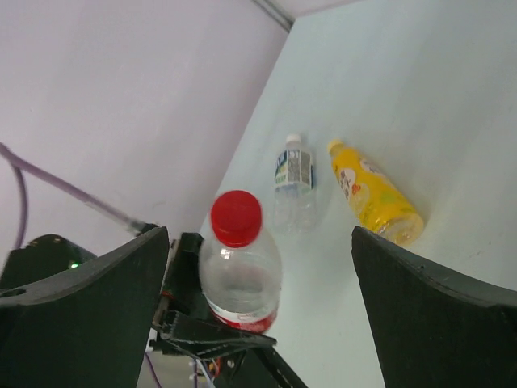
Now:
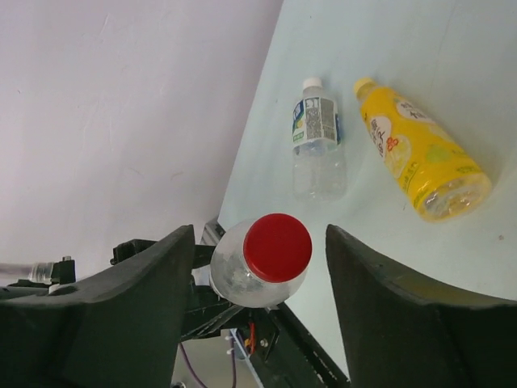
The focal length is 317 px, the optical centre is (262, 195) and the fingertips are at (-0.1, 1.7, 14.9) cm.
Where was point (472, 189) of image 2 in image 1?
[410, 225]
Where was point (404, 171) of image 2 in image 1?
[363, 209]
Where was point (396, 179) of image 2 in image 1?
[357, 214]
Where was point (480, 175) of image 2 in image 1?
[416, 215]
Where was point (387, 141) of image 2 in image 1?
[352, 187]
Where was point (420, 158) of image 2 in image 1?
[375, 200]
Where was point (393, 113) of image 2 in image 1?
[357, 167]
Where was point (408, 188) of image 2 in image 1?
[366, 222]
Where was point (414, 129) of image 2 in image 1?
[371, 180]
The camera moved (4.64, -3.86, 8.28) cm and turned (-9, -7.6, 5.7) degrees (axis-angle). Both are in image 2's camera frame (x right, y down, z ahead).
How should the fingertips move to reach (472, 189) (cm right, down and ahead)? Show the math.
In image 1: (410, 225)
Lens distortion: small
With the camera's turn undone = (410, 225) rotated by (9, 7.6, -5.7) degrees = (465, 157)
Disparity in y = 157 - 189 = -32 px
Pixels from centre = 157 - 195 = -38 px
Depth = (focal length * move down - pixels from centre * move ahead) / disparity = (317 * (-3.86) - (-38) * 8.28) / (-32) = (-1223.62 - (-314.64)) / (-32) = -908.98 / (-32) = 28.4 cm
Right of the camera ~ 19.1 cm
Down from the camera ~ -0.6 cm
Offset = (right, down, depth) - fingertips = (19.1, -0.6, 28.4) - (-0.1, 1.7, 14.9) = (19.2, -2.3, 13.5) cm
Would closing now pinch that exact spot? no
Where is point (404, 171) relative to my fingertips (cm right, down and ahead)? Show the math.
In image 1: (363, 209)
Lens distortion: small
With the camera's turn undone = (363, 209) rotated by (9, 7.6, -5.7) degrees = (411, 145)
Disparity in y = 145 - 171 = -26 px
Pixels from centre = 145 - 195 = -50 px
Depth = (focal length * move down - pixels from centre * move ahead) / disparity = (317 * (-3.86) - (-50) * 8.28) / (-26) = (-1223.62 - (-414)) / (-26) = -809.62 / (-26) = 31.1 cm
Right of the camera = (x - centre x) * depth / focal length = (404 - 262) * 31.1 / 317 = 13.9 cm
Down from the camera = (y - centre y) * depth / focal length = (171 - 195) * 31.1 / 317 = -2.4 cm
Offset = (right, down, depth) - fingertips = (13.9, -2.4, 31.1) - (-0.1, 1.7, 14.9) = (14.0, -4.1, 16.2) cm
Would closing now pinch that exact spot? no
